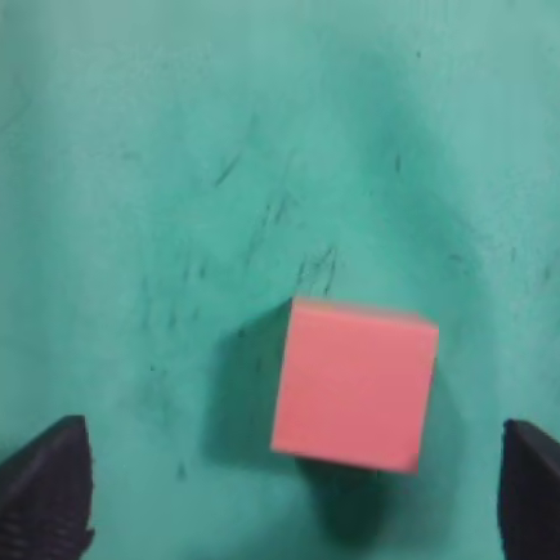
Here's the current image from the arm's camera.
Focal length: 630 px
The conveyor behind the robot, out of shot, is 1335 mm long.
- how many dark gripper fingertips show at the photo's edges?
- Two
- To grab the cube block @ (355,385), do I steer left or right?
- My answer: right.
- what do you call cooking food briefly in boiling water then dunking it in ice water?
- Blanching
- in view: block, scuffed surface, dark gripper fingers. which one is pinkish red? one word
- Block
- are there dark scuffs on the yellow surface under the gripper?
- Yes, but the surface is green, not yellow.
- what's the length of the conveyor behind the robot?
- 1335 mm
